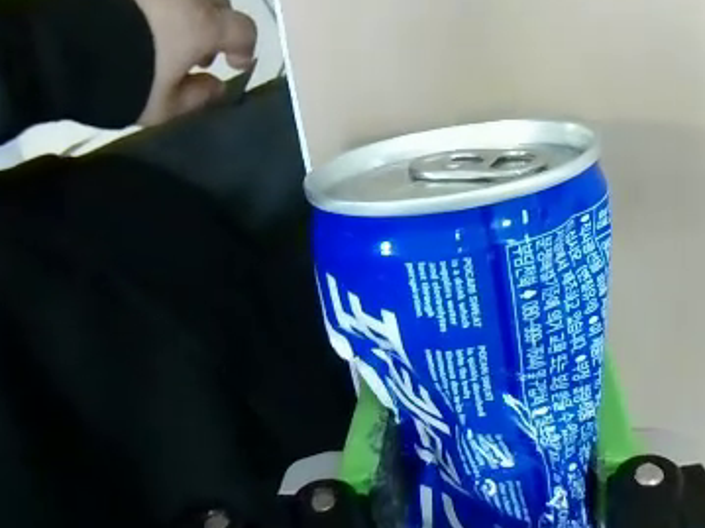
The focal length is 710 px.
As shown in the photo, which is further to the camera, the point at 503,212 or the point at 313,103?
the point at 313,103

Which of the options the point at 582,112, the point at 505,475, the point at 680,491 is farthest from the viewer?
the point at 582,112

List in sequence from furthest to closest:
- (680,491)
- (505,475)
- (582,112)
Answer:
1. (582,112)
2. (505,475)
3. (680,491)

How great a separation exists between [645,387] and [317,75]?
10.4 cm

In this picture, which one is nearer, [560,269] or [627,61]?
[560,269]

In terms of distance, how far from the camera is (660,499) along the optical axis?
93mm

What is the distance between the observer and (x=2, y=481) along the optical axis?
0.656ft

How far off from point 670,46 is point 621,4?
0.041 ft

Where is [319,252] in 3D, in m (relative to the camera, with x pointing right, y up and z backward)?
(-0.005, 0.002, -0.116)

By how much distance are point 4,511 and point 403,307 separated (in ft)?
0.533

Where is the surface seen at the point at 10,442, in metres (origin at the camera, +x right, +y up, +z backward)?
(-0.111, -0.058, -0.208)

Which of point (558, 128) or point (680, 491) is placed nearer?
point (680, 491)

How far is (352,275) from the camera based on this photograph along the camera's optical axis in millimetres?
110

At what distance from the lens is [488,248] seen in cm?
10.1

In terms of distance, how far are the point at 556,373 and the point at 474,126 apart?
0.184 feet

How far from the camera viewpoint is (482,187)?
4.13 inches

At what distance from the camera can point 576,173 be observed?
0.102 meters

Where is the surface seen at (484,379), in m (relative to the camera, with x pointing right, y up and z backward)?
(0.020, -0.018, -0.108)

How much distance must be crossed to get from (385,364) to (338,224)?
0.024m

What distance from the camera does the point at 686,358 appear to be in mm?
150

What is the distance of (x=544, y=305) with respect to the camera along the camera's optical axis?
4.09 inches

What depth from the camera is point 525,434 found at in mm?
111

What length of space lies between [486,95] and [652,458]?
0.078m
